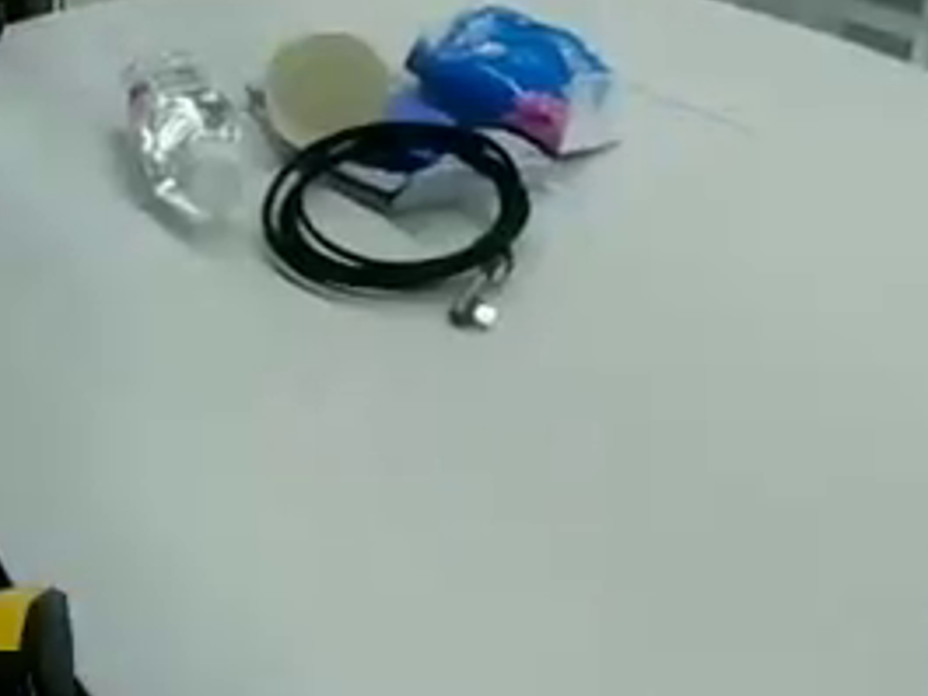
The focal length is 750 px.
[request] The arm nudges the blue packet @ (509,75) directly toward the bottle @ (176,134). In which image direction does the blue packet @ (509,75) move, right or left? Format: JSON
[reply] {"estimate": "left"}
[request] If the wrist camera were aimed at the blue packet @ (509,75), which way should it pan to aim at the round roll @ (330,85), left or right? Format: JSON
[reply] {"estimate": "left"}
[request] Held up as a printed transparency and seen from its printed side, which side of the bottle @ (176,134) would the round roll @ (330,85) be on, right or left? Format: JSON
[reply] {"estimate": "right"}
